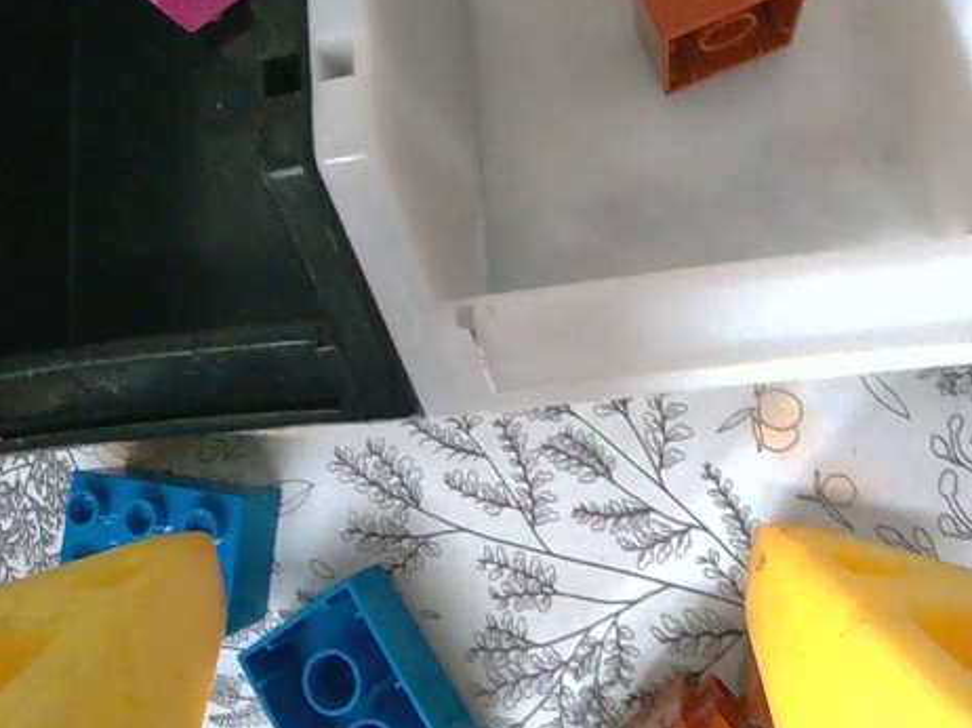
Relative to the white container located at (893, 194), is the gripper on the right? -> no
Tell me whether the blue lego located at (350, 680) needs to go down or up in the image to reach the white container located at (893, 194). -> up
Looking at the picture, would you say the blue lego located at (350, 680) is left or right of the white container located at (893, 194)? -> left
Would a 1.2 in advance along the gripper axis leave the fingertips short of the level of the blue lego located at (350, 680)? -> yes
